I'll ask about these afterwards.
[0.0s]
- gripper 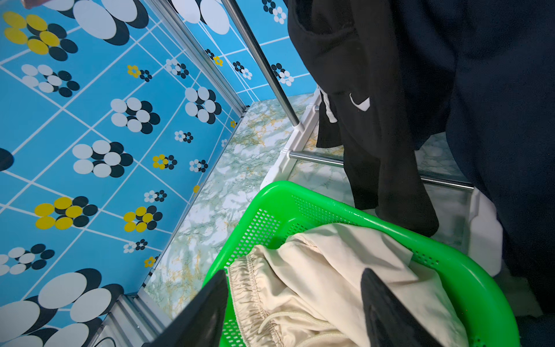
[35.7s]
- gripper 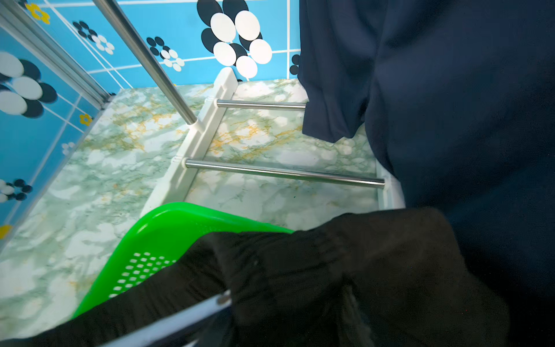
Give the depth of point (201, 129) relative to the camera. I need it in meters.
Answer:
about 0.417 metres
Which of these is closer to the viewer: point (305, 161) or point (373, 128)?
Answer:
point (373, 128)
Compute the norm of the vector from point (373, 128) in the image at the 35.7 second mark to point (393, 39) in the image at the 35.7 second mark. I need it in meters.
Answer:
about 0.109 metres
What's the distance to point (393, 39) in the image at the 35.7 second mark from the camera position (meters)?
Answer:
about 0.191 metres
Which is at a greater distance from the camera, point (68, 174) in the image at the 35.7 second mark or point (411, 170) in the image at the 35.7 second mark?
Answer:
point (68, 174) in the image at the 35.7 second mark
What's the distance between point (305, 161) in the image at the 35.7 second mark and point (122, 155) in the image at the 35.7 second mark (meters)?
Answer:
about 0.435 metres
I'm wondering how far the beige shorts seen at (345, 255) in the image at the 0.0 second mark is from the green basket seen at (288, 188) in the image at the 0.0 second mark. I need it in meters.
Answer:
about 0.160 metres
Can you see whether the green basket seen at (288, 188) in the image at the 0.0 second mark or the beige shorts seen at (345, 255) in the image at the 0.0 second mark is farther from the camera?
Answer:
the green basket
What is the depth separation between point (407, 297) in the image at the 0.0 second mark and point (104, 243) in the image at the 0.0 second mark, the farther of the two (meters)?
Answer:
about 0.333 metres
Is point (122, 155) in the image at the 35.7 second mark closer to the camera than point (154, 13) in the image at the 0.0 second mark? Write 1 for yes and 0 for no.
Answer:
1
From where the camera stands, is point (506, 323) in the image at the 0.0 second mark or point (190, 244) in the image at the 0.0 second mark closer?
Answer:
point (506, 323) in the image at the 0.0 second mark
